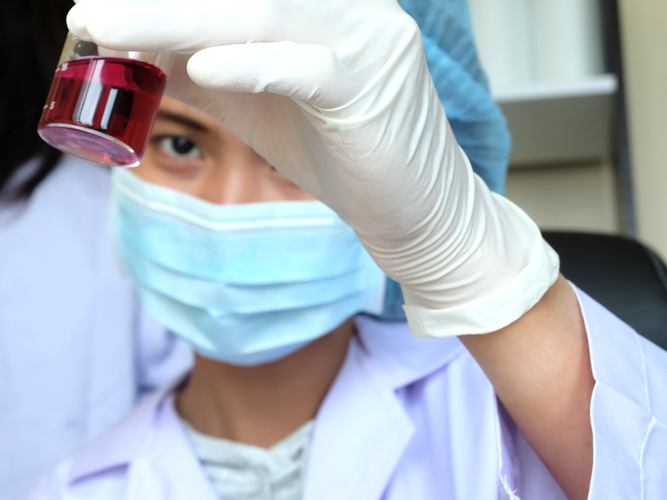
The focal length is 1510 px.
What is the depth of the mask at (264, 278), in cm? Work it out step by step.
Edge pixels: (114, 246), (383, 291)
Actual size ≈ 14.9 cm
Size in the image = sqrt((383 - 114)^2 + (291 - 246)^2) = 273 px
Distance = focal length * actual size / size in the image = 1510 * 14.9 / 273 = 82.4 cm
